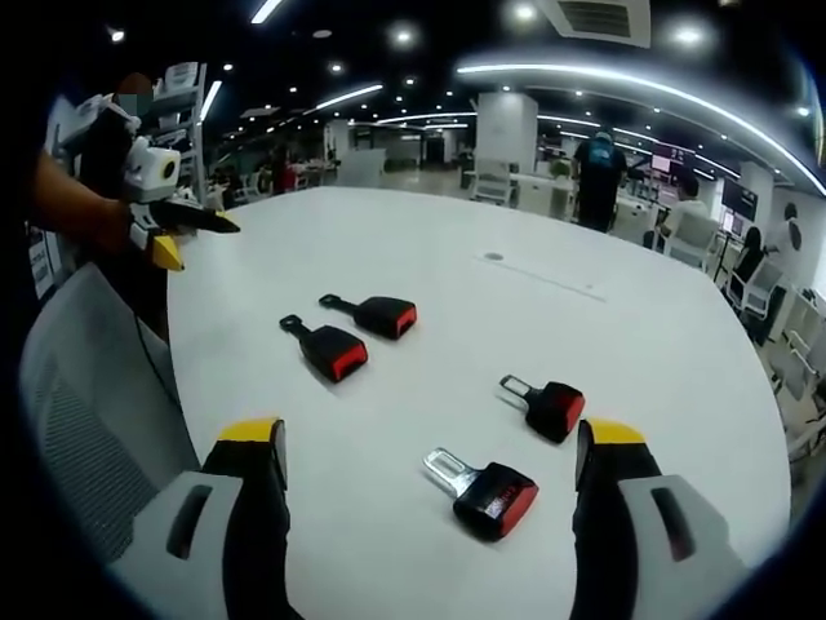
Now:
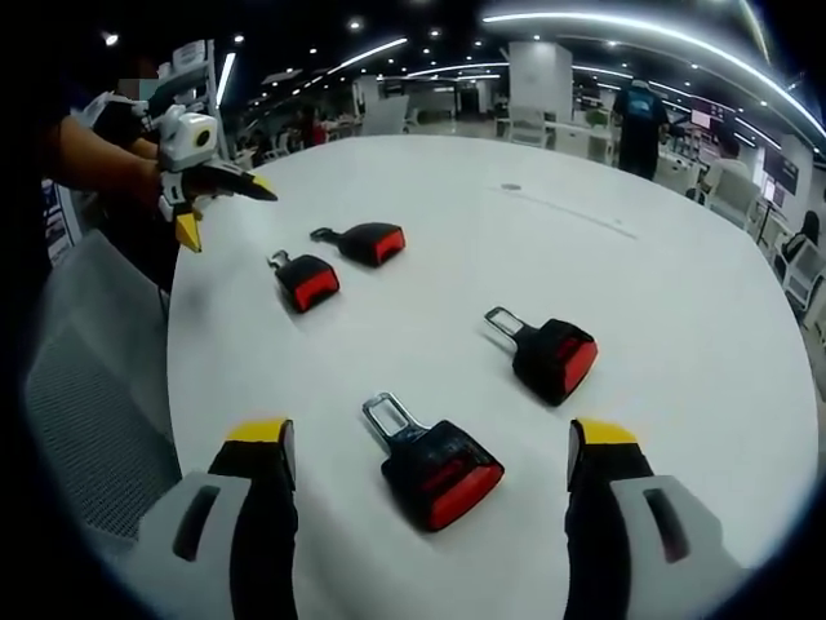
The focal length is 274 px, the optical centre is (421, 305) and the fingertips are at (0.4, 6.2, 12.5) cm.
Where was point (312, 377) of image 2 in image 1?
[367, 440]
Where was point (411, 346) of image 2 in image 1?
[445, 410]
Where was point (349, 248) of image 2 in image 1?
[364, 319]
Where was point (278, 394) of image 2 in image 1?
[336, 457]
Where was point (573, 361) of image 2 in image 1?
[571, 410]
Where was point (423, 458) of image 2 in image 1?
[485, 489]
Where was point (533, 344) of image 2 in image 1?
[540, 401]
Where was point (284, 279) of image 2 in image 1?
[315, 351]
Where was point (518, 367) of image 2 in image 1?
[530, 420]
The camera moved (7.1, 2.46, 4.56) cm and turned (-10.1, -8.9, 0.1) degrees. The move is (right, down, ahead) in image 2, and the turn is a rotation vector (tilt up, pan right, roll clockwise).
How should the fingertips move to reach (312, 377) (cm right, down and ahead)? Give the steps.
In image 1: (367, 440)
Lens distortion: small
With the camera's turn undone = (367, 440) rotated by (10.1, 8.9, -0.1) degrees = (413, 382)
Parallax in x = 413 − 312 = 101 px
Pixels from centre = 413 − 421 = -8 px
Depth = (focal length × move right − pixels from centre × move ahead) / parallax = (274 × 7.1 − (-8) × 4.56) / 101 = (1945.4 − (-36.48)) / 101 = 1981.88 / 101 = 19.6 cm
Right of the camera ≈ -8.5 cm
Down from the camera ≈ 5.7 cm
From the fingertips = (right, down, depth) − fingertips = (-8.5, 5.7, 19.6) − (0.4, 6.2, 12.5) = (-8.9, -0.5, 7.1) cm
Would the fingertips close on that exact spot? no
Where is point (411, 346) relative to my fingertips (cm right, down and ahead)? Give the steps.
In image 1: (445, 410)
Lens distortion: small
With the camera's turn undone = (445, 410) rotated by (10.1, 8.9, -0.1) degrees = (487, 359)
Parallax in x = 487 − 411 = 76 px
Pixels from centre = 487 − 421 = 66 px
Depth = (focal length × move right − pixels from centre × move ahead) / parallax = (274 × 7.1 − 66 × 4.56) / 76 = (1945.4 − 300.96) / 76 = 1644.44 / 76 = 21.6 cm
Right of the camera = (x − centre x) × depth / focal length = (411 − 421) × 21.6 / 274 = -0.8 cm
Down from the camera = (y − centre y) × depth / focal length = (346 − 305) × 21.6 / 274 = 3.2 cm
From the fingertips = (right, down, depth) − fingertips = (-0.8, 3.2, 21.6) − (0.4, 6.2, 12.5) = (-1.2, -3.0, 9.1) cm
Would the fingertips close on that exact spot? no
